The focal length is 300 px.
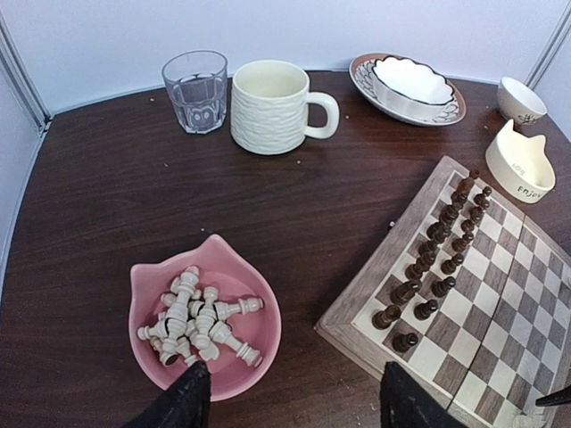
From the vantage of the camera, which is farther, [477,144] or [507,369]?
[477,144]

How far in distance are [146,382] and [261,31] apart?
20.02 inches

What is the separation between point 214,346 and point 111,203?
0.218m

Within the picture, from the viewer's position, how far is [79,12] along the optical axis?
0.980 ft

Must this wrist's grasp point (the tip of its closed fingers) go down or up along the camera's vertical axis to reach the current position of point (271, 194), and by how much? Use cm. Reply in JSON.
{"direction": "up", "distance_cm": 8.5}

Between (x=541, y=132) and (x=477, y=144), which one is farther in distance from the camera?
(x=541, y=132)

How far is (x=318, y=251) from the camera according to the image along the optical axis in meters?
0.307

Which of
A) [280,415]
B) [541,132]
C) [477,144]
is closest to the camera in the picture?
[280,415]

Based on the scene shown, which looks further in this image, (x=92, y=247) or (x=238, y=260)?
(x=92, y=247)

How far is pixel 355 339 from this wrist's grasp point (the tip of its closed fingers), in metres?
0.161

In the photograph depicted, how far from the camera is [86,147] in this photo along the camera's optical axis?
36.3 centimetres

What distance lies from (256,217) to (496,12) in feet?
2.167

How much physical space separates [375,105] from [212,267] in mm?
322

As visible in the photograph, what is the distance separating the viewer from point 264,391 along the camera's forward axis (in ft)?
0.760

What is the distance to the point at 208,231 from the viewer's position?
309 mm

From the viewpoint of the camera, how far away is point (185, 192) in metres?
0.333

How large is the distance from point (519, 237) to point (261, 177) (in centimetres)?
33.4

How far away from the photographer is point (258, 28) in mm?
418

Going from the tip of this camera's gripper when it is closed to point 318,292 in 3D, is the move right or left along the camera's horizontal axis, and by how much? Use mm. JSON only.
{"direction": "right", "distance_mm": 23}

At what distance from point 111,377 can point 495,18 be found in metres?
0.875

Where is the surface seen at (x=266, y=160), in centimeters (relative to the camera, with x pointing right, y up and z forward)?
(-3.4, 7.8, 36.7)

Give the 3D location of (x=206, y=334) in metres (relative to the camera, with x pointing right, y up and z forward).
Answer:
(-0.070, -0.090, 0.224)

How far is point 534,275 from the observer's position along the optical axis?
0.921 feet

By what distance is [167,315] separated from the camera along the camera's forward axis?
0.220 m

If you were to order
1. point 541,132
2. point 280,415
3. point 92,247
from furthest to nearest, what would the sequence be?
point 541,132, point 92,247, point 280,415

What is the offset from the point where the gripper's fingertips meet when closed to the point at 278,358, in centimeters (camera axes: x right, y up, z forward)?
(-1.4, -6.8, 15.5)

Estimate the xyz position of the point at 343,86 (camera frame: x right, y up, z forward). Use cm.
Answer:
(8.6, 23.3, 47.2)
